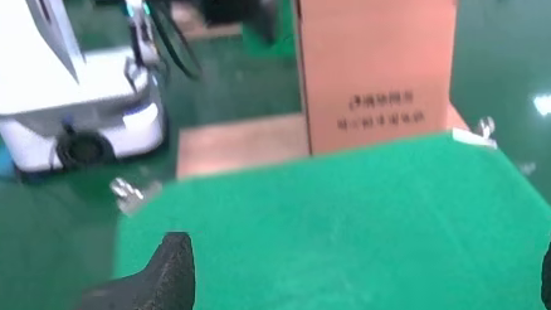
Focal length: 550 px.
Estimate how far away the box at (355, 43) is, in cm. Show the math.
Actual size ≈ 40.6 cm
Edges: (297, 48), (454, 37)
Size in the image = √((454 − 297)² + (48 − 37)²) = 157 px
Distance = focal length × actual size ÷ size in the image = 550 × 40.6 ÷ 157 = 142.2 cm
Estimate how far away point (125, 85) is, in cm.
203.7
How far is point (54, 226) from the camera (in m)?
1.870
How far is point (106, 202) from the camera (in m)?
1.963
